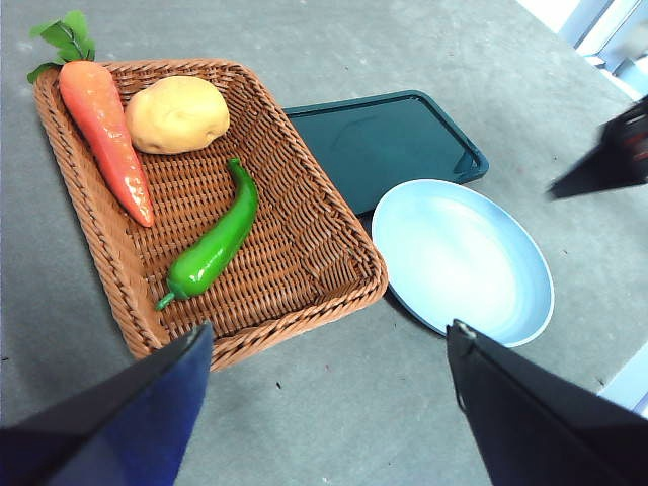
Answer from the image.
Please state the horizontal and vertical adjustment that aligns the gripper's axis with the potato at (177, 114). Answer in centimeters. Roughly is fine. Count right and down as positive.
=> [-13, -4]
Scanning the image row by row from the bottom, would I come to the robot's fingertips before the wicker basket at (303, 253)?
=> yes
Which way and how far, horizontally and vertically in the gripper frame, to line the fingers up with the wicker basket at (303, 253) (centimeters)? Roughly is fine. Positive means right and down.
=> [-3, 8]
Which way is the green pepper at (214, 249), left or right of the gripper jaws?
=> left
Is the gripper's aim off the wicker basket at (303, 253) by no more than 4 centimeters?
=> no
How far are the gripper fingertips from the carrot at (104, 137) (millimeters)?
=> 311
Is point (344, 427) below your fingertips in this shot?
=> yes
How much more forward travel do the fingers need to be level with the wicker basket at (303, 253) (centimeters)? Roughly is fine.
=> 27
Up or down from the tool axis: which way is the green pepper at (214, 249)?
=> down
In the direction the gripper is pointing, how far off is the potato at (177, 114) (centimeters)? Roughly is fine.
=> 29
